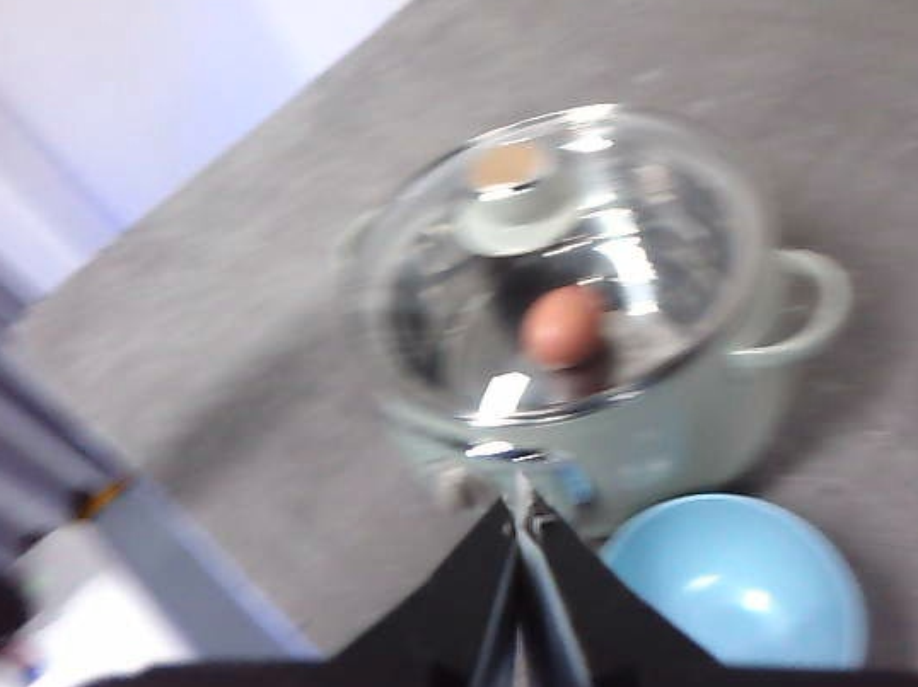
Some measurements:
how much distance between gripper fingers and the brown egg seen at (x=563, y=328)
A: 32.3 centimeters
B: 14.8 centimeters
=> A
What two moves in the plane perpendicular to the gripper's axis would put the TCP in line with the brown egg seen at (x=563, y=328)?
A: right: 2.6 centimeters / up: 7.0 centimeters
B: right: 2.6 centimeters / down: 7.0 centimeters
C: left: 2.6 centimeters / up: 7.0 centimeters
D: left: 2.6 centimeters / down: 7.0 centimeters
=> B
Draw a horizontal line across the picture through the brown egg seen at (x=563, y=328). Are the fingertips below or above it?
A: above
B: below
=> B
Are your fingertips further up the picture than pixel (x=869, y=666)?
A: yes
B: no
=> A
